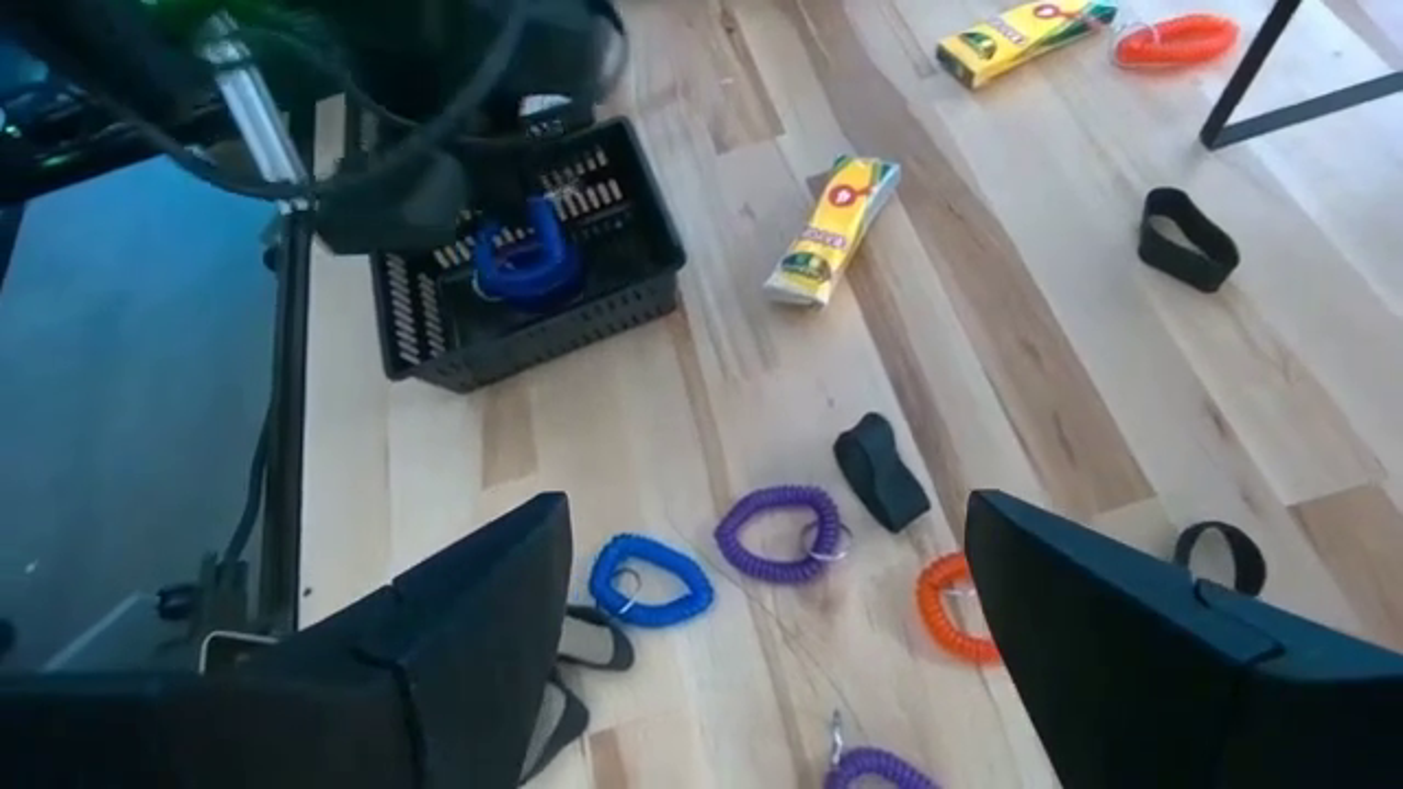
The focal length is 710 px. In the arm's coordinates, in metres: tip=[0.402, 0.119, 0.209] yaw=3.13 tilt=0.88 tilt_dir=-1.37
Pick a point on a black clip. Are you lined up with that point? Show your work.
Black clip: at (882, 470)
Where the gripper would land if lowered straight down: (870, 679)
Offset right in the picture ≈ 0.015 m
Offset up in the picture ≈ 0.081 m
Picture right, in the arm's axes = (cos(yaw), sin(yaw)) = (cos(3.13), sin(3.13)) = (-1.000, 0.012)
Picture up, in the arm's axes = (-sin(yaw), cos(yaw)) = (-0.012, -1.000)
Move = offset right · picture right + offset up · picture up = 0.015 · (-1.000, 0.012) + 0.081 · (-0.012, -1.000) = (-0.016, -0.081) m
Target = tip + move = (0.402, 0.119) + (-0.016, -0.081) = (0.386, 0.038) m
Length of the move = √((-0.016)² + (-0.081)²) = 0.083 m
Lined up (within 0.02 m)? 0.083 ≥ 0.02, so no
